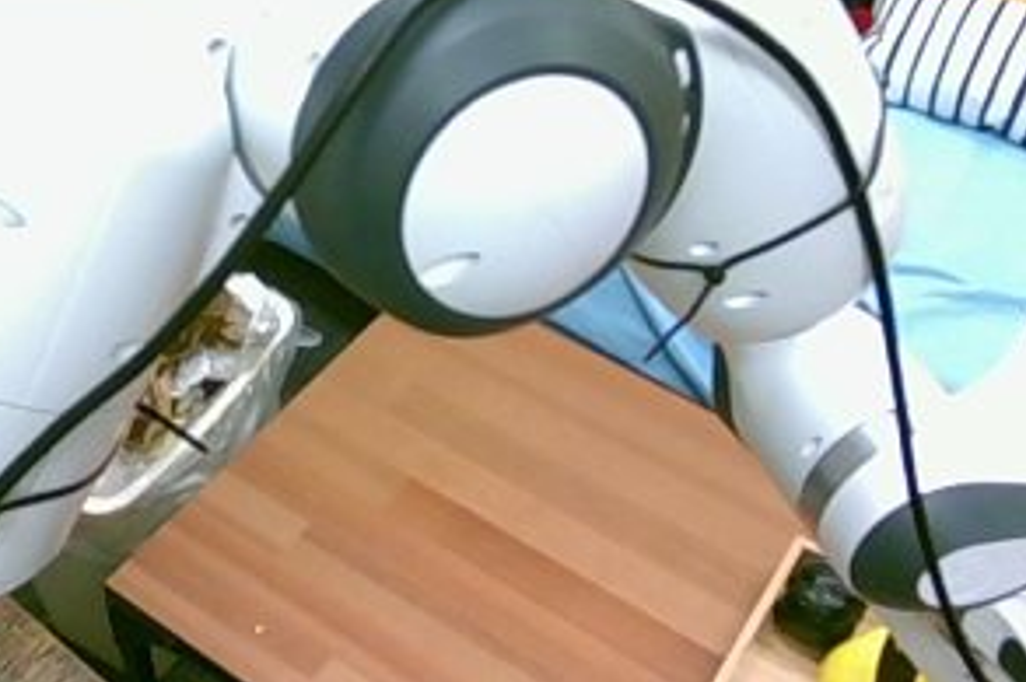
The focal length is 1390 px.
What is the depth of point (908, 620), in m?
0.816
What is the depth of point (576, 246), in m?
0.383
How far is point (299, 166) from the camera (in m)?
0.372
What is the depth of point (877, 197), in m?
0.480
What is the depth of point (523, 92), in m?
0.351
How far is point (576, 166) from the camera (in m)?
0.362
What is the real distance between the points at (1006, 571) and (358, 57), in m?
0.459
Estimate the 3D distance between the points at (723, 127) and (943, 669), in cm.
48.3
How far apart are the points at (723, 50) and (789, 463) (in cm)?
31.4
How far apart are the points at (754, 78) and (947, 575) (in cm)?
31.4
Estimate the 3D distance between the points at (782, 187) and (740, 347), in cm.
24.7
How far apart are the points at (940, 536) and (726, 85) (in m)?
0.292
